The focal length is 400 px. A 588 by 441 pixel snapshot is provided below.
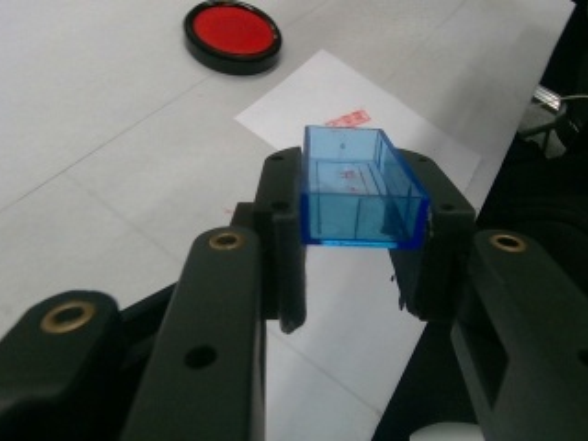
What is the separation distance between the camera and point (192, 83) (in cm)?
26.6

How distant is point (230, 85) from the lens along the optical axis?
10.75 inches

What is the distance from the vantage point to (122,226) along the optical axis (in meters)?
0.204

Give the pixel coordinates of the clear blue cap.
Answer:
[361, 190]

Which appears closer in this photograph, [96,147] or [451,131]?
[96,147]

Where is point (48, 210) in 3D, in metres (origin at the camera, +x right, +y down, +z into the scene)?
(-0.119, -0.005, 0.201)

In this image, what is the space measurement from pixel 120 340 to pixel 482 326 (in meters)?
0.066

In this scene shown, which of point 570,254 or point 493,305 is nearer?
point 493,305

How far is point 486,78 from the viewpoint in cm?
34.6

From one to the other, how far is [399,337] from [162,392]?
176 millimetres

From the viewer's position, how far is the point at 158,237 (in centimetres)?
20.5

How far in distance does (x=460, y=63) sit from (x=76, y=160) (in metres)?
0.316

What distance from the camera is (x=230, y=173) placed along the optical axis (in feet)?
0.770

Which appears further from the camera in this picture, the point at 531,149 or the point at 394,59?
the point at 531,149

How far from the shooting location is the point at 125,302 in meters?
0.185

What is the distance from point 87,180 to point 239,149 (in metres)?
0.084

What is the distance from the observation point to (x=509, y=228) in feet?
0.892

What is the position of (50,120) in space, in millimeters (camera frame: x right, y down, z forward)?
(-135, -56, 229)
